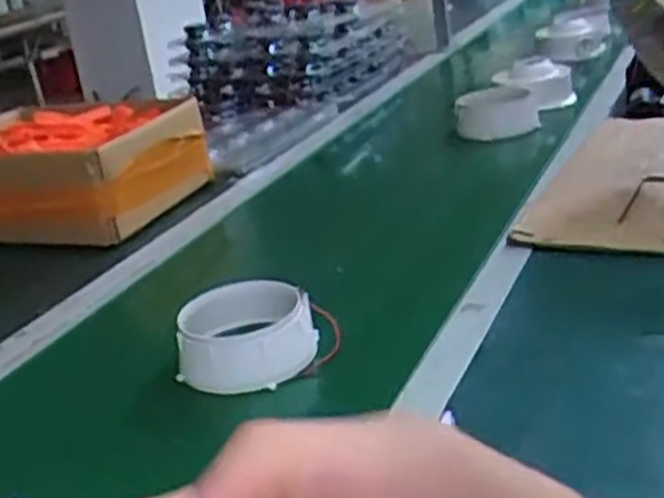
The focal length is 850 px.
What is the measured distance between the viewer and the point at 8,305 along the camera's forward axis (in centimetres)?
106.6

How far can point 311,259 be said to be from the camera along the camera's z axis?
1.40 m

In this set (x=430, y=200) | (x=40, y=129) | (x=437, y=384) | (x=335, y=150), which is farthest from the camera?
(x=335, y=150)

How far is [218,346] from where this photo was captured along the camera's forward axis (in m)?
0.71

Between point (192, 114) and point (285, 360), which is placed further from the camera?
point (192, 114)

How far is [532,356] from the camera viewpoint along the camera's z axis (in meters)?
0.69

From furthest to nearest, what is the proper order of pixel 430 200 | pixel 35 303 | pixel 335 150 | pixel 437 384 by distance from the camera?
pixel 335 150 → pixel 430 200 → pixel 35 303 → pixel 437 384

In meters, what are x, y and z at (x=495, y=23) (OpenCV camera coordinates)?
(0.429, -0.592, 2.240)

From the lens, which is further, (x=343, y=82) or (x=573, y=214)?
(x=343, y=82)

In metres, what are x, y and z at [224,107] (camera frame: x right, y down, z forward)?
(-0.198, -0.260, 1.551)

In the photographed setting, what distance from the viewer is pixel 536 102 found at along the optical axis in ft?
4.12

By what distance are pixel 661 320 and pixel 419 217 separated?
0.64 m

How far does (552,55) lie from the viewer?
1427 millimetres

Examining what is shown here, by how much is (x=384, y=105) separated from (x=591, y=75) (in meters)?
0.40

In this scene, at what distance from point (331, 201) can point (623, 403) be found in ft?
2.51

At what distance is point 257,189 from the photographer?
130.0 cm

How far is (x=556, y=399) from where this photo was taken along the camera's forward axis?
0.63 m

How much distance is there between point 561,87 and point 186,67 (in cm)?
70.4

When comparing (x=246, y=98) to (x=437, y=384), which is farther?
(x=246, y=98)

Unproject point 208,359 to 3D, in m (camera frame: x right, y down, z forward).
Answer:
(-0.105, 0.094, 0.716)

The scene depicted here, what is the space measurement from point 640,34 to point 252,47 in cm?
83.8

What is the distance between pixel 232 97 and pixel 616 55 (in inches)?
28.02

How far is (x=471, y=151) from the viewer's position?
1.22 metres
